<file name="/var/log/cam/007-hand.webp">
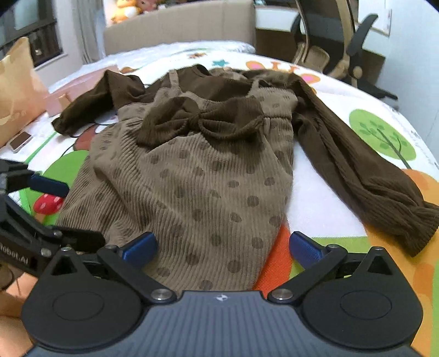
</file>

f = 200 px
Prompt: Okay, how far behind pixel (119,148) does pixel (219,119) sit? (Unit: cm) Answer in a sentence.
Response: Compared with pixel (119,148), pixel (219,119) is farther from the lens by 2.8 cm.

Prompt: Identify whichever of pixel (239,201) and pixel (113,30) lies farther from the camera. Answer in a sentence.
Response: As for pixel (239,201) and pixel (113,30), the farther away is pixel (113,30).

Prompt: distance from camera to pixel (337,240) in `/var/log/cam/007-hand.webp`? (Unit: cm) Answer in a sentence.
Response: Pixel (337,240) in `/var/log/cam/007-hand.webp` has a depth from the camera of 14.4 cm.

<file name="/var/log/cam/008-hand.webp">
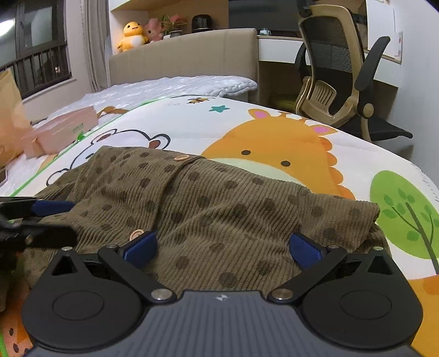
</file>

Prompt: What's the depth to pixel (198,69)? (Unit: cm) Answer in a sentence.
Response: The camera is separated from pixel (198,69) by 120.3 cm.

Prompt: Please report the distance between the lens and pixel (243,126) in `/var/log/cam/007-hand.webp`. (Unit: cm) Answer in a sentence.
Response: Relative to the camera, pixel (243,126) in `/var/log/cam/007-hand.webp` sits at a depth of 18.6 cm.

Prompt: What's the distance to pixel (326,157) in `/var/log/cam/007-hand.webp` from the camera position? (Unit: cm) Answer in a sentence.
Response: The camera depth at pixel (326,157) in `/var/log/cam/007-hand.webp` is 20.3 cm.

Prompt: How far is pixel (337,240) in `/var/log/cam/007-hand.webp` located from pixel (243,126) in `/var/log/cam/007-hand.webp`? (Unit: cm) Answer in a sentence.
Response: The distance separating pixel (337,240) in `/var/log/cam/007-hand.webp` and pixel (243,126) in `/var/log/cam/007-hand.webp` is roughly 13.2 cm.

